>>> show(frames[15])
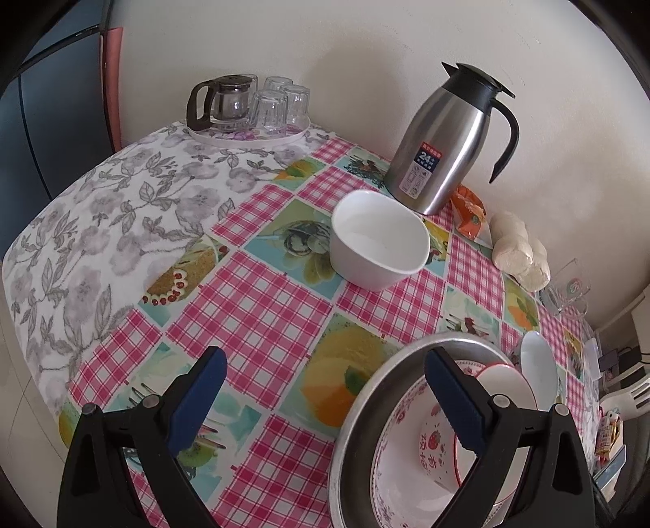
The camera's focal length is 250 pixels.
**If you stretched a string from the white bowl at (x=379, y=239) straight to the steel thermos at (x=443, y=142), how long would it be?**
18.4 cm

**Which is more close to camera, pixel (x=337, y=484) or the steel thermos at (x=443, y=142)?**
pixel (x=337, y=484)

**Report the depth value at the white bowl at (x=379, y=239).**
31.6 cm

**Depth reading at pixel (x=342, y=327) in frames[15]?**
24.6 cm

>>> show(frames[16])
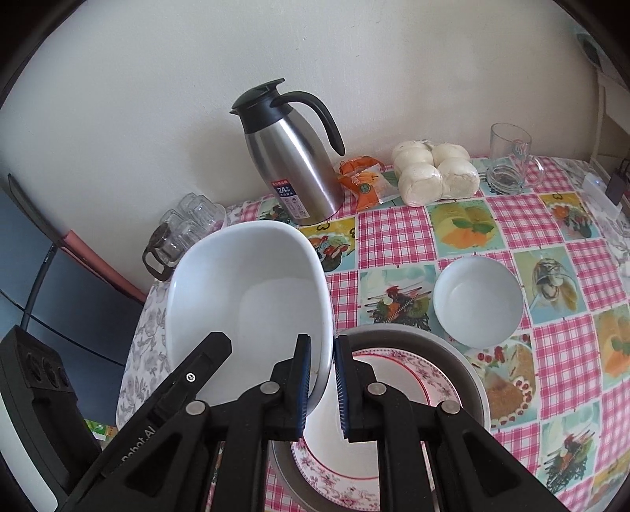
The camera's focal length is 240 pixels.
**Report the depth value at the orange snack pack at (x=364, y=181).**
40.6 cm

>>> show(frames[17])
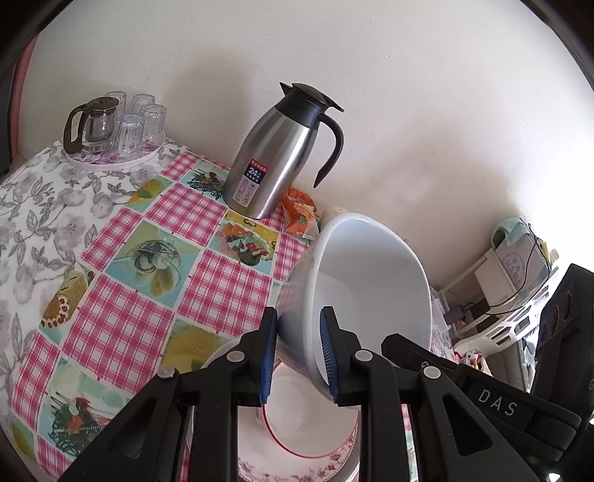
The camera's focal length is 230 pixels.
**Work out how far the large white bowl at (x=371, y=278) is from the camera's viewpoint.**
17.1 cm

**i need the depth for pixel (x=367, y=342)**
16.0 cm

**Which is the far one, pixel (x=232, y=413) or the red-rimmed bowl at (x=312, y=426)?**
the red-rimmed bowl at (x=312, y=426)

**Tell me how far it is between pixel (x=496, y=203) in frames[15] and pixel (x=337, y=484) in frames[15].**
59.6 cm

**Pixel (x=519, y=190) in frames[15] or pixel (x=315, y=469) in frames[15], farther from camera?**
pixel (x=519, y=190) in frames[15]

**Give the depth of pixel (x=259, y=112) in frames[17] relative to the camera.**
45.0 cm

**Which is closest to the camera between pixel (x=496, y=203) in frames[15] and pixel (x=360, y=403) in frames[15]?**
pixel (x=360, y=403) in frames[15]

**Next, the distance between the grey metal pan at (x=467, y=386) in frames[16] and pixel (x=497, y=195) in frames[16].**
34.6 cm

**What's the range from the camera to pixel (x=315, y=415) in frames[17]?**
23.7 cm

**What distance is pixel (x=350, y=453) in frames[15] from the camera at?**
13.1 cm

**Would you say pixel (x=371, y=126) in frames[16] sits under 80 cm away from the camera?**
yes

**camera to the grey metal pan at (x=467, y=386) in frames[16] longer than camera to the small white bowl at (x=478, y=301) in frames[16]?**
no

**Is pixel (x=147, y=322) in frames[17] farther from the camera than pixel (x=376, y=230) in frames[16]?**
no

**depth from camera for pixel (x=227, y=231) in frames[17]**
39.3 cm

